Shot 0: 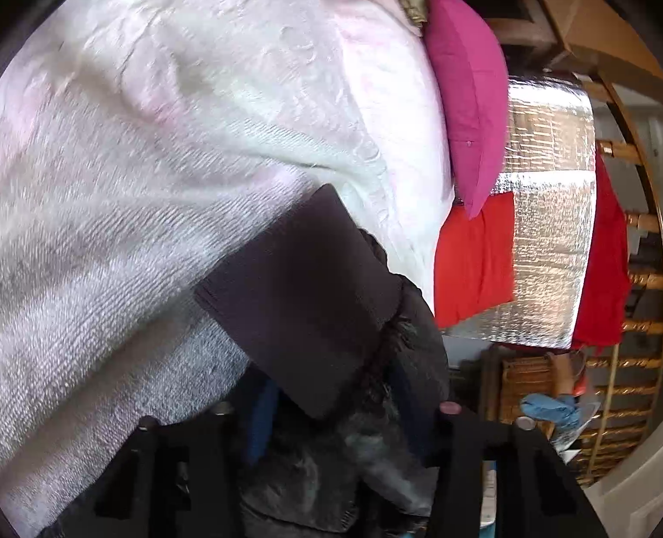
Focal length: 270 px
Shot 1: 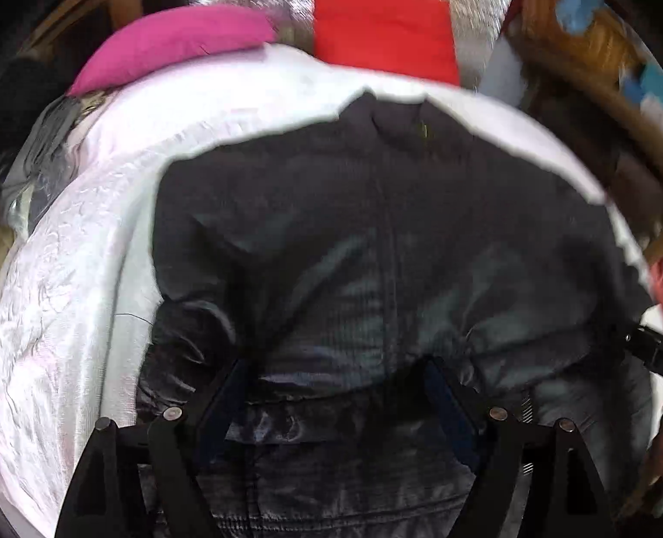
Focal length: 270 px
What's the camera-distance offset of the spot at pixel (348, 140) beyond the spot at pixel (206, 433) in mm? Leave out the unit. 205
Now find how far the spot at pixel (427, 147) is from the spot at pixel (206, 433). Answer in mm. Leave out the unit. 321
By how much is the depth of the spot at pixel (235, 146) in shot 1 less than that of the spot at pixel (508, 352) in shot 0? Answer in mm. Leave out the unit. 744
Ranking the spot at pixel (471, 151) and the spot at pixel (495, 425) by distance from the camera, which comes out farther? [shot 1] spot at pixel (471, 151)
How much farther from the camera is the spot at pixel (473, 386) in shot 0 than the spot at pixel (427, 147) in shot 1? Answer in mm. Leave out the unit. 845
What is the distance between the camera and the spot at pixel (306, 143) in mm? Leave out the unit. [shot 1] 262
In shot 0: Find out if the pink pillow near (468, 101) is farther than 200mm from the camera yes
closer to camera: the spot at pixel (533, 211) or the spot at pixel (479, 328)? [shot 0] spot at pixel (533, 211)
